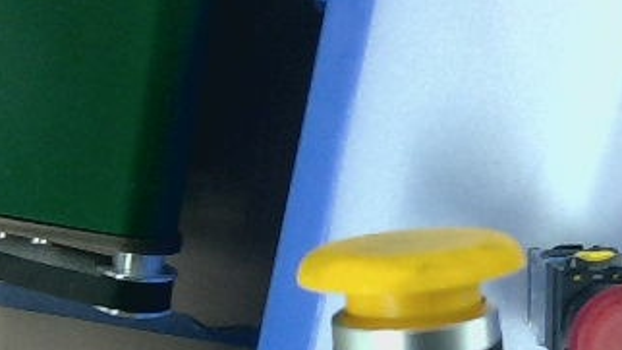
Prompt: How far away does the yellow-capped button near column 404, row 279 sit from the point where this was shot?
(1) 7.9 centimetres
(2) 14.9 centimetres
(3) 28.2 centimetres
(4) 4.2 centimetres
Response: 2

